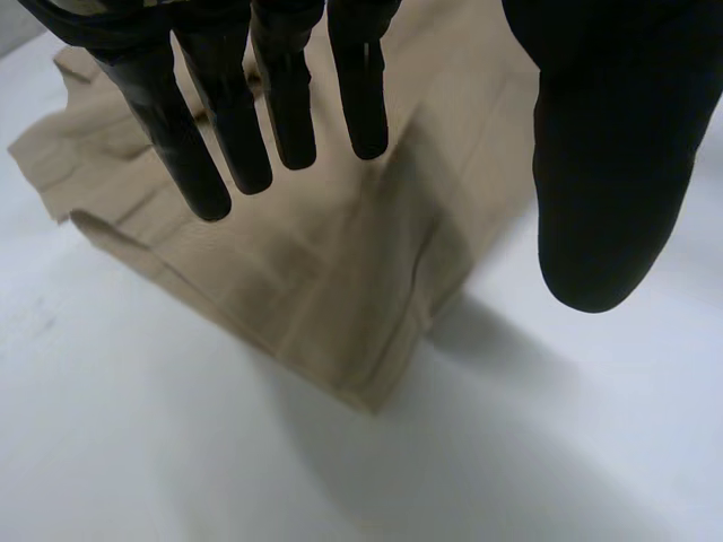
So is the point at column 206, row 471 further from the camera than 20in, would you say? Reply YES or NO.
NO
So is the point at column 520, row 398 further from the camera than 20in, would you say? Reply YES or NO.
NO
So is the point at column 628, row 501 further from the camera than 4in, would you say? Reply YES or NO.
YES
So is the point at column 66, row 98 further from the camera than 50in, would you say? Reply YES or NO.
NO
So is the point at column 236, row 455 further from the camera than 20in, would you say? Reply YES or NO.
NO
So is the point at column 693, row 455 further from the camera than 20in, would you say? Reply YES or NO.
NO
